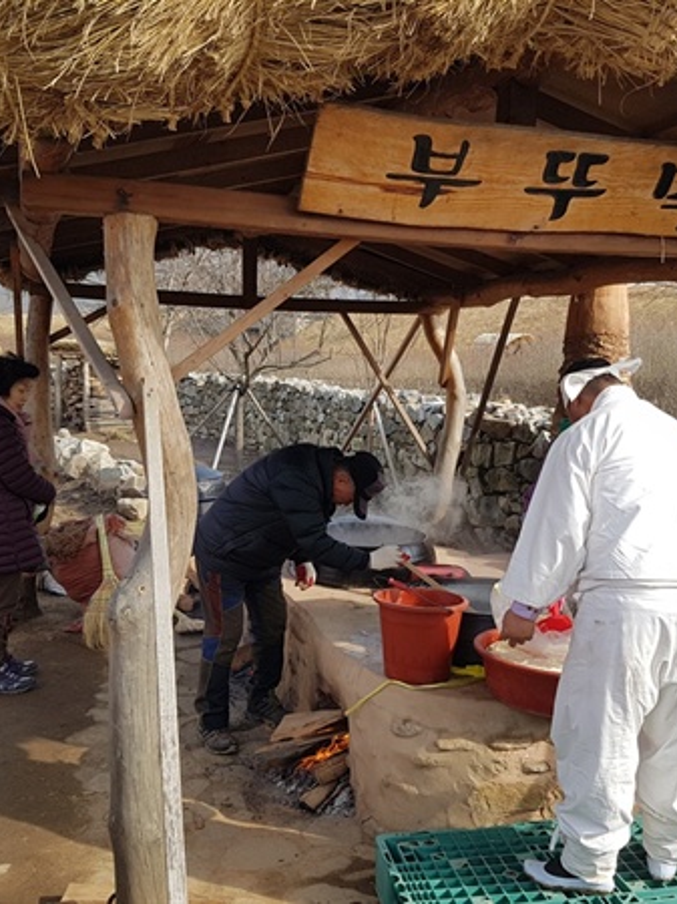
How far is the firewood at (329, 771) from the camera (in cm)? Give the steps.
Opposite edges: (311, 774), (347, 758)
Real size ≈ 18.5 cm
Size in the image = √((347 − 311)² + (774 − 758)²) = 39 px
Focal length ≈ 870 px
Depth = focal length × real size ÷ size in the image = 870 × 18.5 ÷ 39 = 412.7 cm
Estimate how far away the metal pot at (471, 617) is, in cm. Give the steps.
Opposite edges: (468, 577), (480, 664)
Real size ≈ 37.7 cm
Size in the image = √((480 − 468)² + (664 − 577)²) = 88 px
Depth = focal length × real size ÷ size in the image = 870 × 37.7 ÷ 88 = 372.7 cm
